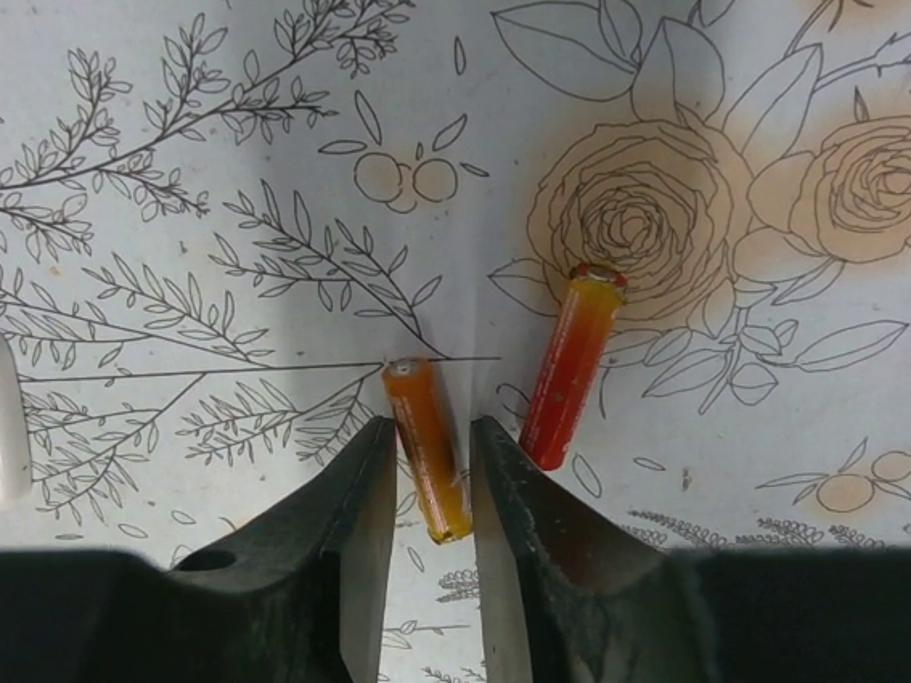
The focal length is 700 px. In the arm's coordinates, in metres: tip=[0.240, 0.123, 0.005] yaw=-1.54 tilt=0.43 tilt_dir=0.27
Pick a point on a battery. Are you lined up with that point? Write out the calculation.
Battery: pixel (407, 375)
Spot straight below the gripper: (431, 432)
Offset right in the picture ≈ -0.005 m
Offset up in the picture ≈ 0.014 m
Picture right, in the arm's axes = (cos(yaw), sin(yaw)) = (cos(-1.54), sin(-1.54)) = (0.031, -1.000)
Picture up, in the arm's axes = (-sin(yaw), cos(yaw)) = (1.000, 0.031)
Move = offset right × picture right + offset up × picture up = -0.005 × (0.031, -1.000) + 0.014 × (1.000, 0.031) = (0.014, 0.005) m
Goal = tip + move = (0.240, 0.123) + (0.014, 0.005) = (0.254, 0.128) m
Length of the move = √(0.014² + 0.005²) = 0.015 m
Lined up (within 0.02 m)? 0.015 < 0.02, so yes
